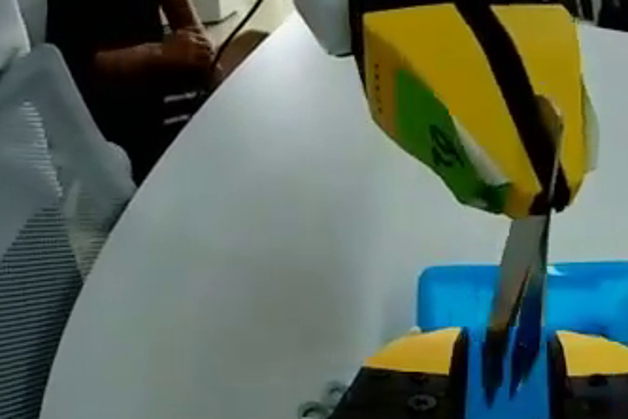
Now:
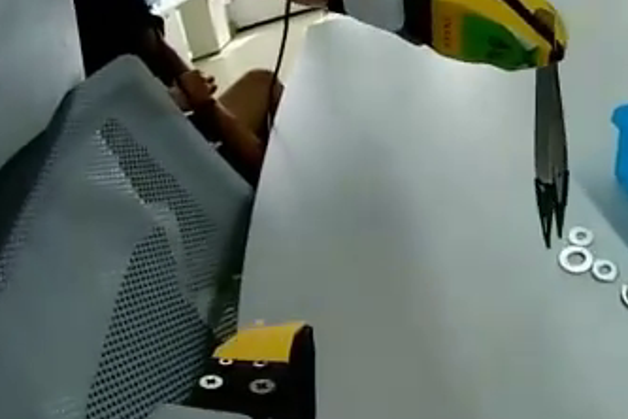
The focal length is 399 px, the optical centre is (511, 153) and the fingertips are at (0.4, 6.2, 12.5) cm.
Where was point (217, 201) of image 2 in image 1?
[100, 195]
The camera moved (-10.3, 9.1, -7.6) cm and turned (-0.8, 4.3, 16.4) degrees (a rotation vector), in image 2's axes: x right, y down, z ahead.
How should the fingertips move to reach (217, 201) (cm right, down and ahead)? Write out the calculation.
Match in image 1: (100, 195)
Lens distortion: too large to triangulate
Depth ≈ 24.3 cm
Right of the camera ≈ -22.4 cm
Down from the camera ≈ 3.6 cm
Offset = (right, down, depth) - fingertips = (-22.4, 3.6, 24.3) - (0.4, 6.2, 12.5) = (-22.8, -2.6, 11.8) cm
Would closing now pinch that exact spot? no
